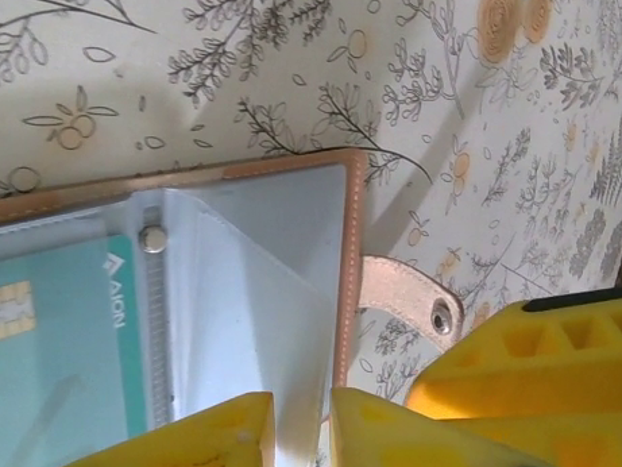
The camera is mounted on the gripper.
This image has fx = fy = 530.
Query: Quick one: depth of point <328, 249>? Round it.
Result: 18 centimetres
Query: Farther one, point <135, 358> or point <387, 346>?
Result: point <387, 346>
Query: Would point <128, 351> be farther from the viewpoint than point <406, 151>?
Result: no
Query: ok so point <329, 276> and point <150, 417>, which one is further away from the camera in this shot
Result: point <329, 276>
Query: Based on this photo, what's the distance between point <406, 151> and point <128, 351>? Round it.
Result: 13 centimetres
